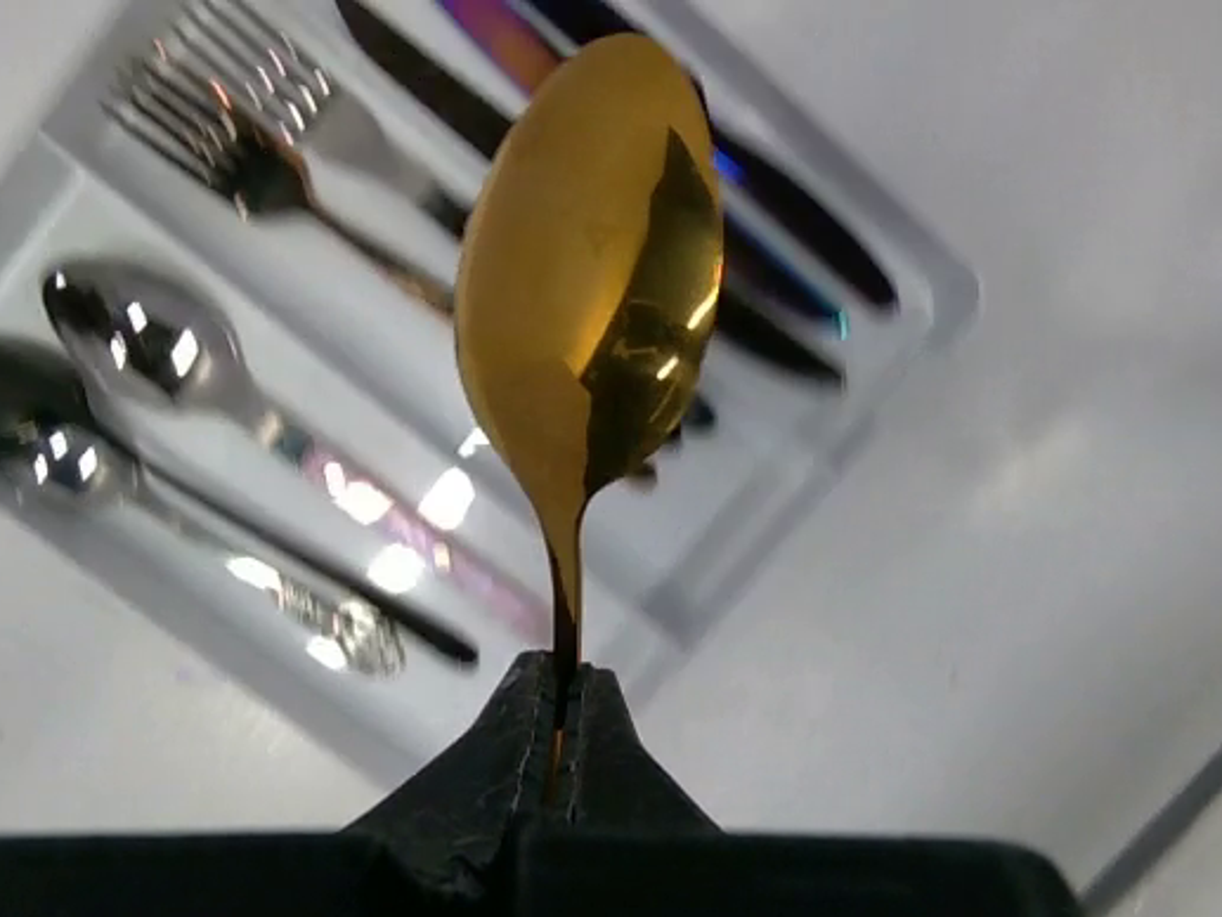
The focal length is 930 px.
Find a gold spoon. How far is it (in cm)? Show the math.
Location: (592, 242)
Edge pixels: (459, 357), (692, 396)
Apparent size = √((692 − 459)² + (396 − 357)²) = 236 px
True size ≈ 3.0 cm
Depth = focal length × true size ÷ apparent size = 930 × 3.0 ÷ 236 = 11.8 cm
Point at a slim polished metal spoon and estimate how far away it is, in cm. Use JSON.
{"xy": [140, 332], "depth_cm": 29.3}
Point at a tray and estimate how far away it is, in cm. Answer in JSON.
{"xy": [339, 343], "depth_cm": 31.8}
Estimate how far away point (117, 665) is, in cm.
33.7
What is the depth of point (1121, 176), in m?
0.332
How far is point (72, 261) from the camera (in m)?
0.288
